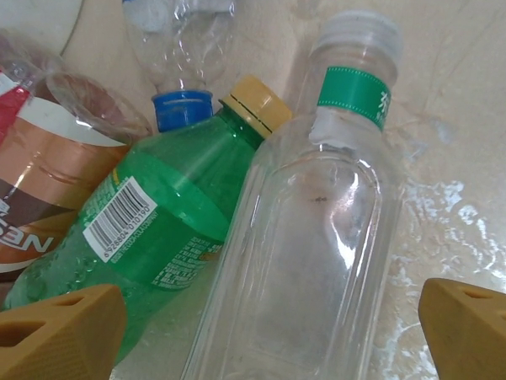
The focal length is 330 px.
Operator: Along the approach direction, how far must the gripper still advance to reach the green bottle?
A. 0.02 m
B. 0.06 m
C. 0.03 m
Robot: C
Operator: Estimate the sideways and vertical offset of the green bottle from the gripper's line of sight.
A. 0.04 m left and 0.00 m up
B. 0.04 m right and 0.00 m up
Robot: A
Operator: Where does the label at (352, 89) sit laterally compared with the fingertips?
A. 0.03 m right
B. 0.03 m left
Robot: A
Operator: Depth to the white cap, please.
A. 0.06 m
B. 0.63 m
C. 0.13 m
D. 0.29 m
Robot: C
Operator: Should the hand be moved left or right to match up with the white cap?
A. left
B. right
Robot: B
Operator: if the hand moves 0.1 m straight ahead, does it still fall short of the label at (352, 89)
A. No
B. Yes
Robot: A
